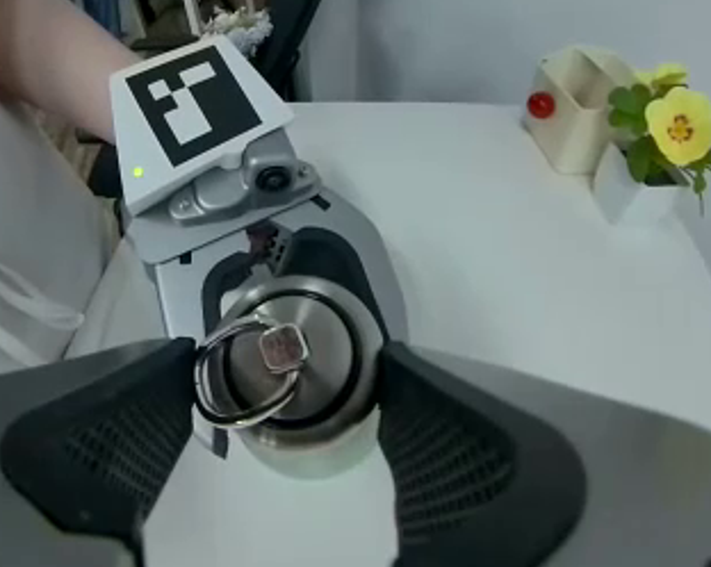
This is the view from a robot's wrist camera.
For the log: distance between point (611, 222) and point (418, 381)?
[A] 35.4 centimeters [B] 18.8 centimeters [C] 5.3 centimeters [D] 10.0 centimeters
[A] 35.4 centimeters

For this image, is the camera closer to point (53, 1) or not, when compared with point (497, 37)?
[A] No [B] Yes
[B] Yes

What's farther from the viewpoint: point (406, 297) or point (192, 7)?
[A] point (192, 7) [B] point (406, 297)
[A] point (192, 7)

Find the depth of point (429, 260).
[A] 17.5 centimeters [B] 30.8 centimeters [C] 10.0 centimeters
[B] 30.8 centimeters

